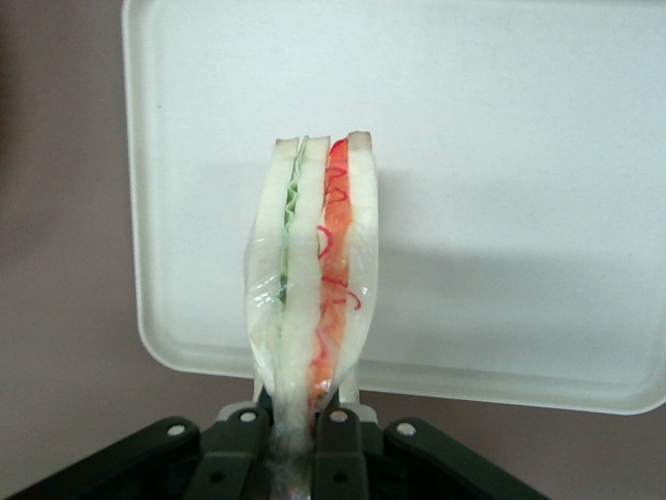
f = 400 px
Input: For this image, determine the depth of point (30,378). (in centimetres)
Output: 32.5 cm
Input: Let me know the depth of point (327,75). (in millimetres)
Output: 252 mm
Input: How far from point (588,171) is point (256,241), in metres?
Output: 0.223 m
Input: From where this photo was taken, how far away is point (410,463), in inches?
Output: 4.0 in
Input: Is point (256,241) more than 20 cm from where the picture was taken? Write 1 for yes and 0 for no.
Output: 0
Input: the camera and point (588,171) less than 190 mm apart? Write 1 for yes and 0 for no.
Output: 0
